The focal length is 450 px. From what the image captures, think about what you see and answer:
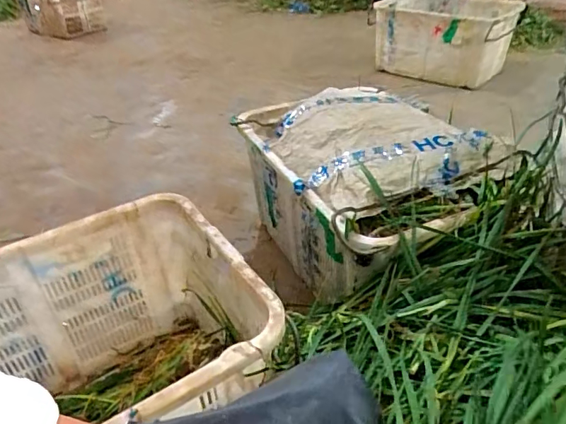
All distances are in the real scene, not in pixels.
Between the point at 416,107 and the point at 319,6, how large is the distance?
1713mm

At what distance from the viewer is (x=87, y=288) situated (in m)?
0.912

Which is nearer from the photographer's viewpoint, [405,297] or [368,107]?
[405,297]

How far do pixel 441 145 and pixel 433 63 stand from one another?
1284 mm

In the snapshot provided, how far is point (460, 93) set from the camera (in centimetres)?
198.0

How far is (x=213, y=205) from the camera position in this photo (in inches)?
54.17

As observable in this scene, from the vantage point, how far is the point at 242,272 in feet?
2.453

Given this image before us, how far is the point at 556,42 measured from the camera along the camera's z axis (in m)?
2.302

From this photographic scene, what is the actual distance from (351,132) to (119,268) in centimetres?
56.9

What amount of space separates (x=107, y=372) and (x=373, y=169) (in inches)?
27.95

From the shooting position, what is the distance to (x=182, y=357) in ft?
2.666

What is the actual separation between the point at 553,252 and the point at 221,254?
569 mm

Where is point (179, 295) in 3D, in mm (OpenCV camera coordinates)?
(-237, 191, 1037)

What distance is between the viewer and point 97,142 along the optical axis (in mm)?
1688

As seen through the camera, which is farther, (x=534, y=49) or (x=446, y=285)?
(x=534, y=49)

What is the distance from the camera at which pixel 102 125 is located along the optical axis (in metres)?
1.740

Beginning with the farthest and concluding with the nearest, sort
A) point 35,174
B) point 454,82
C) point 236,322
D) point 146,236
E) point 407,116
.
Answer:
point 454,82, point 35,174, point 407,116, point 146,236, point 236,322

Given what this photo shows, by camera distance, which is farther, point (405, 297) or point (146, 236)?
point (146, 236)

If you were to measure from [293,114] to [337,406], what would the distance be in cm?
83.0

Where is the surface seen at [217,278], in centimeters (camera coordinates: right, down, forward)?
(-12.2, 12.5, 84.7)

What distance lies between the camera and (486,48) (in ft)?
6.243

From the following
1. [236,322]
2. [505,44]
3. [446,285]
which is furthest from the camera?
[505,44]

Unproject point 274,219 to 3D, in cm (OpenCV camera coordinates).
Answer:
(-2.3, 1.9, 116.9)
